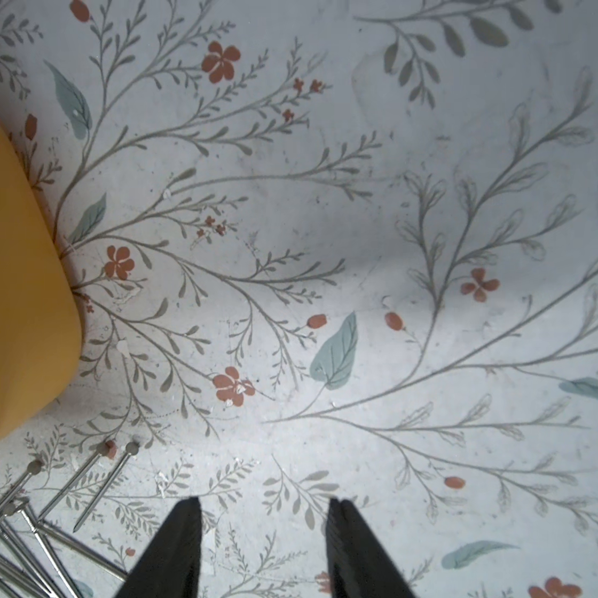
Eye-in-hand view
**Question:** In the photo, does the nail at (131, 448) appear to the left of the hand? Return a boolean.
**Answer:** True

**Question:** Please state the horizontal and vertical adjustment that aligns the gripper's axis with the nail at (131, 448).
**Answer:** 0.072 m to the left and 0.054 m down.

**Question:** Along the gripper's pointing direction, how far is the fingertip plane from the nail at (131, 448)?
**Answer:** 0.075 m.

